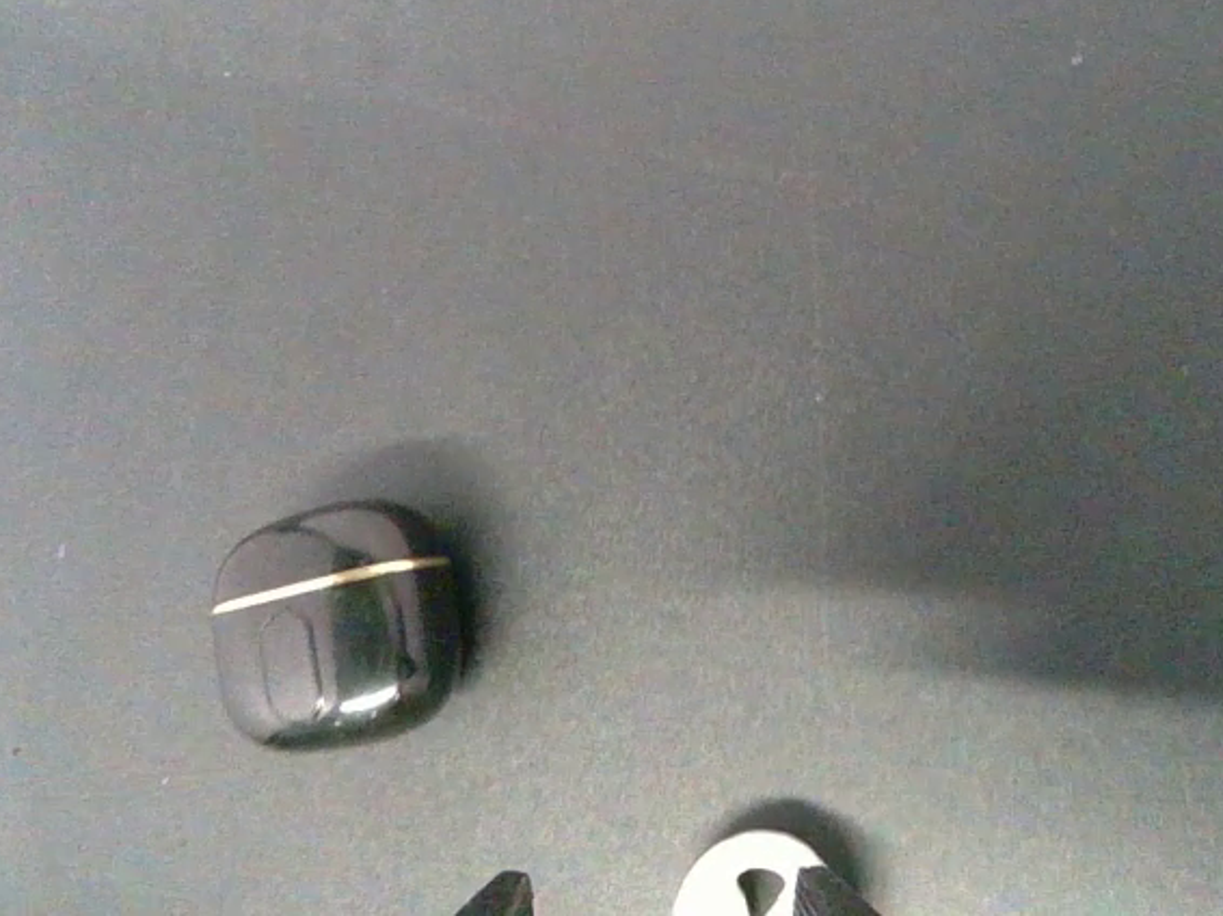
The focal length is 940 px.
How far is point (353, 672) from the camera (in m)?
0.166
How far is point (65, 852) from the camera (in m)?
0.229
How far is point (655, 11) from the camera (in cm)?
17.6
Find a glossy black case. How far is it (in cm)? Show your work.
Pixel: (340, 655)
Edge pixels: (321, 508), (350, 740)
Apparent span = sqrt((350 - 321)^2 + (740 - 508)^2) = 234 px
Actual span ≈ 4.2 cm
Depth = focal length * actual span / apparent span = 940 * 4.2 / 234 = 16.9 cm
